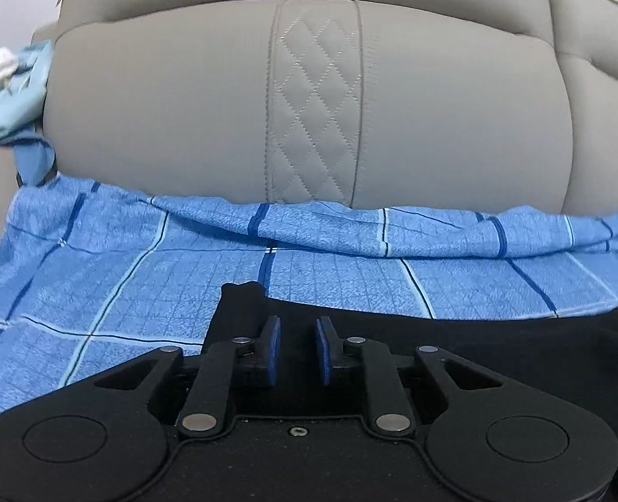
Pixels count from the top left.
**The spot at (462,54) vs the spot at (363,306): is the first one farther from the camera?**
yes

**Tell me the distance from the viewpoint to the grey sofa backrest at pixel (300,100).**
27.1 cm

**Judge whether the spot at (367,52) lies more than 50 cm away from the camera.**
no

**Compute the depth of the spot at (446,243) in camera coordinates.**
25.0 cm

**From where this photo was taken, how far away is the spot at (196,218)?**
27.3 cm

**How far away does the spot at (432,112) sit from the point where this was shot?**
27.5 cm

**From the camera, how far is the spot at (246,1)?**
26.3 cm

**In three-dimensional space, how far apart are the grey sofa backrest at pixel (300,100) and the spot at (196,218)?**
13.9 cm

